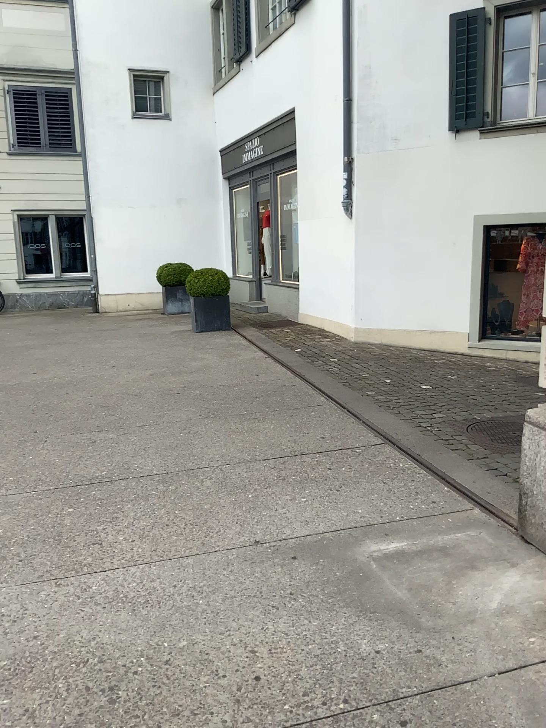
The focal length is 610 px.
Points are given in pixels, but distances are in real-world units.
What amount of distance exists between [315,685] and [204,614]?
58 centimetres

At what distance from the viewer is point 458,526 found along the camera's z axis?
2990 mm

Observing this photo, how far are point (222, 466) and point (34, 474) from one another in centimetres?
123

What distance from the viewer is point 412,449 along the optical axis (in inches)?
159

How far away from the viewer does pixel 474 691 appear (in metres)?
1.91

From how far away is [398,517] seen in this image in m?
3.12

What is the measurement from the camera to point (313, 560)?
276cm

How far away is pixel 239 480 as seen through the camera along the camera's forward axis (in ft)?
12.2

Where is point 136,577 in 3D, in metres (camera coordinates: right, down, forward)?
(-0.60, 0.98, 2.68)

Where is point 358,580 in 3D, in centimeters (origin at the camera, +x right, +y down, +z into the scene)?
(37, 95, 257)

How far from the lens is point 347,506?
3.29 m

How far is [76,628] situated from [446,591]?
4.81 feet

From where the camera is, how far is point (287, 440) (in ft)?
14.4

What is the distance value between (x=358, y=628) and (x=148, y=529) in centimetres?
132

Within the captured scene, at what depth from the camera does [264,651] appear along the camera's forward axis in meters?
2.15

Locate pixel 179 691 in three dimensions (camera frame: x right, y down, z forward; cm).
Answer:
(-30, 110, 199)
